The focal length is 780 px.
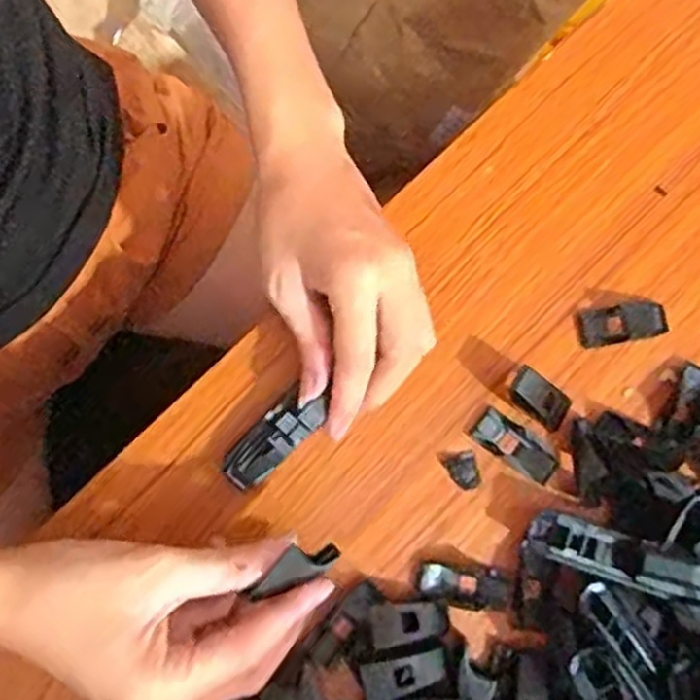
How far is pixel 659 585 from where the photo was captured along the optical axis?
1.171ft

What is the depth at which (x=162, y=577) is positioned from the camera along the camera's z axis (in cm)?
29.5

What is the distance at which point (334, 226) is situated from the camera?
325mm

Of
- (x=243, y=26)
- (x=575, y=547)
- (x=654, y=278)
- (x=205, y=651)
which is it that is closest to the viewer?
(x=205, y=651)

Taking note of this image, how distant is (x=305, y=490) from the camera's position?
1.211 feet

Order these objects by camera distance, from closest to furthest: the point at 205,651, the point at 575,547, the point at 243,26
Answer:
1. the point at 205,651
2. the point at 243,26
3. the point at 575,547

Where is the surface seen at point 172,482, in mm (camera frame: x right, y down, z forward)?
(-83, 61, 361)

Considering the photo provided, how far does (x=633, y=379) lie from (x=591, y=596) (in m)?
0.105

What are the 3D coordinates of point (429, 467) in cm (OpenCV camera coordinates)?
(3.7, 5.5, 37.8)

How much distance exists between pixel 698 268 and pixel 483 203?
0.110m

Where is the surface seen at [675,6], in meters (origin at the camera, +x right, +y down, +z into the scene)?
(0.173, -0.184, 0.418)

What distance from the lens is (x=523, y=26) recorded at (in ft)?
2.361

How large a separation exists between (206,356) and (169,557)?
0.345 meters

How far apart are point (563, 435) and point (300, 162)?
7.06 inches

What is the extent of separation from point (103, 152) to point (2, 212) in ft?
0.269

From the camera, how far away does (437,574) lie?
370mm

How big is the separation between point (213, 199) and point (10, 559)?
12.32 inches

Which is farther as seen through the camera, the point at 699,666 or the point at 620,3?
the point at 620,3

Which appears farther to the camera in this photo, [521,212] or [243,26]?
[521,212]

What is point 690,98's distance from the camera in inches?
16.17

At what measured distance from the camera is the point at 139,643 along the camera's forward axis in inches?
11.14

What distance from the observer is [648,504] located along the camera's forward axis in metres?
0.366

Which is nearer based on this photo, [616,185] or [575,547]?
[575,547]
